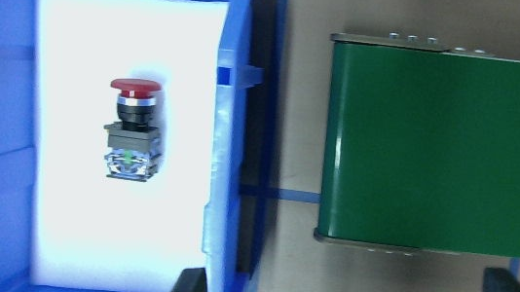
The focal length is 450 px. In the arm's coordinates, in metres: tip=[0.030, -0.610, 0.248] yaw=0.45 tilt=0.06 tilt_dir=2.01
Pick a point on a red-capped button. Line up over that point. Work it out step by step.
Red-capped button: at (132, 88)
Spot straight below the gripper: (332, 178)
Offset right in the image: about -0.149 m
Offset up in the image: about 0.072 m
Image right, in the arm's axes = (cos(yaw), sin(yaw)) = (cos(0.45), sin(0.45)) = (0.900, 0.435)
Image up, in the arm's axes = (-sin(yaw), cos(yaw)) = (-0.435, 0.900)
Move = offset right * image right + offset up * image up = -0.149 * (0.900, 0.435) + 0.072 * (-0.435, 0.900) = (-0.165, 0.000) m
Goal = tip + move = (0.030, -0.610) + (-0.165, 0.000) = (-0.135, -0.610) m
Length of the move = sqrt((-0.165)^2 + 0.000^2) = 0.165 m
Lined up already (within 0.02 m)? 0.165 >= 0.02, so no
